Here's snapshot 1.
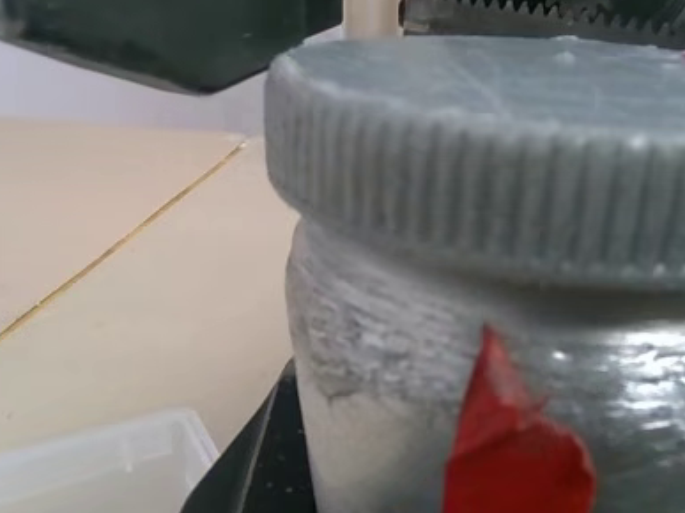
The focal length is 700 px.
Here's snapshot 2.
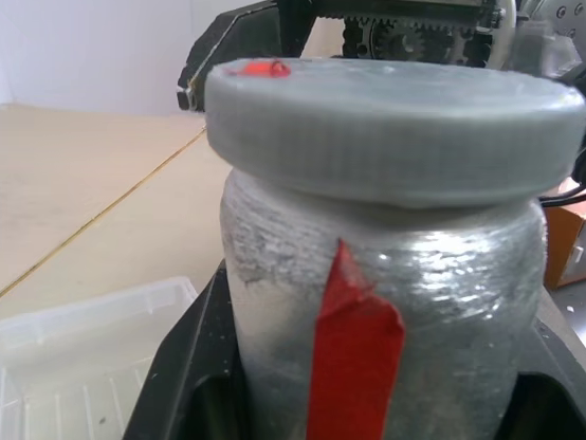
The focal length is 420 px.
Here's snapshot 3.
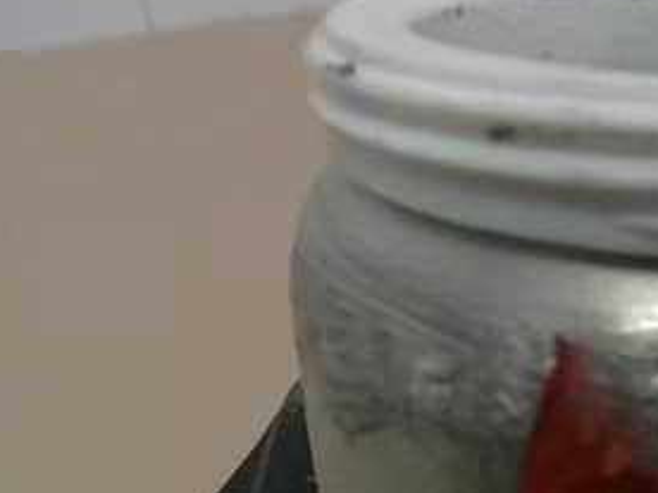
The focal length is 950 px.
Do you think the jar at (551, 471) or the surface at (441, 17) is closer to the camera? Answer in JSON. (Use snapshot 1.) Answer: {"result": "jar at (551, 471)"}
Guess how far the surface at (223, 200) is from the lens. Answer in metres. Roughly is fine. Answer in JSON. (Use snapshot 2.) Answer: {"result_m": 0.06}
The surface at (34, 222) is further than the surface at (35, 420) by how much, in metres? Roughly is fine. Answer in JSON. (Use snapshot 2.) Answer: {"result_m": 0.17}
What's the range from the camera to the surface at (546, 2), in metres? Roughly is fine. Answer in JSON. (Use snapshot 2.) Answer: {"result_m": 0.20}
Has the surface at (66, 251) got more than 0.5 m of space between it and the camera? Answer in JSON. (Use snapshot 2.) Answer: {"result": false}
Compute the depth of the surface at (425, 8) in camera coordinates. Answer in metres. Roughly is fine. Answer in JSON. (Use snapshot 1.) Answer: {"result_m": 0.12}
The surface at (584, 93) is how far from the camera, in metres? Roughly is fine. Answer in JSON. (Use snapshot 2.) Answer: {"result_m": 0.25}
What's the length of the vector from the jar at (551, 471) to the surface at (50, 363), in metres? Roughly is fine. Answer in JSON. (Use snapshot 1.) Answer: {"result_m": 0.32}
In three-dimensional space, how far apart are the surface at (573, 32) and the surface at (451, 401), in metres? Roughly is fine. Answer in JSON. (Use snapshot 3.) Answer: {"result_m": 0.03}
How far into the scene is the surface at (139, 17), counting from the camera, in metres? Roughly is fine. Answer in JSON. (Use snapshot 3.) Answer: {"result_m": 0.55}
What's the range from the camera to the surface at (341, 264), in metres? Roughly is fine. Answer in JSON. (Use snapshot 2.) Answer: {"result_m": 0.06}
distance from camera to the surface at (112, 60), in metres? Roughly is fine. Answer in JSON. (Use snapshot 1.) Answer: {"result_m": 0.07}
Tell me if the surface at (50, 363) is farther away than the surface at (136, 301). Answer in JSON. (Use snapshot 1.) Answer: {"result": false}
